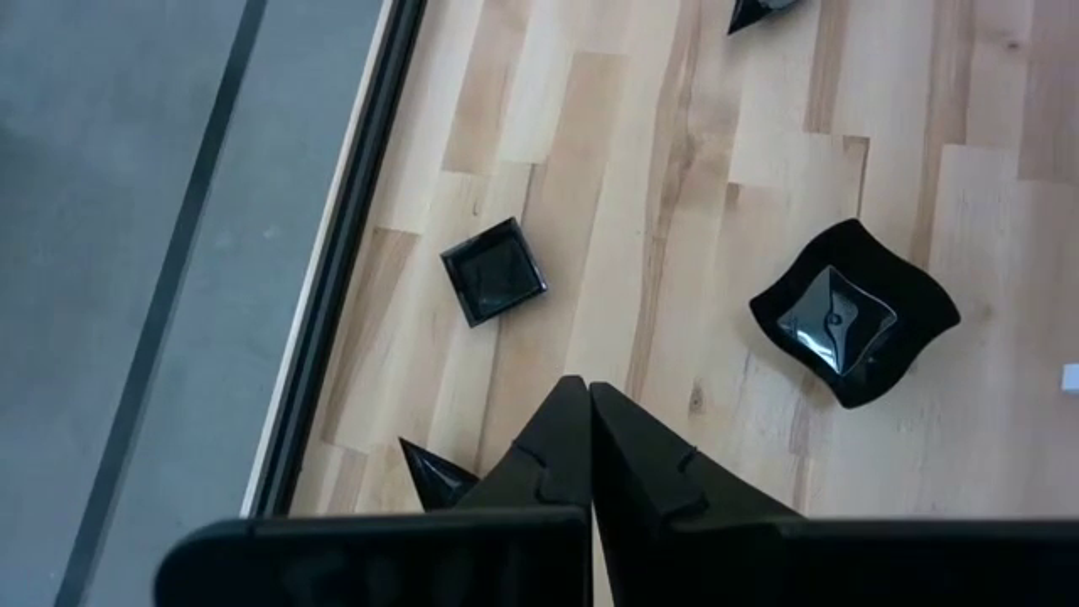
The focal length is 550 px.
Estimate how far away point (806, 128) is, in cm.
37.9
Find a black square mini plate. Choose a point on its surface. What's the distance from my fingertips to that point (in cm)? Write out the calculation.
Where the fingertips would meet: pixel (594, 403), depth ≈ 11.0 cm
Black square mini plate: pixel (496, 277), depth ≈ 39.9 cm
Ahead = object depth − fingertip depth = 39.9 − 11.0 = 28.9 cm
Right of the fingertips ≈ -4.5 cm
Down from the fingertips ≈ -4.2 cm
Total distance = √(ahead² + right² + down²) = √(28.9² + (-4.5)² + (-4.2)²) = 29.5 cm
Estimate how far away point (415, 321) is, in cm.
41.6
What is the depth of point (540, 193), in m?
0.41
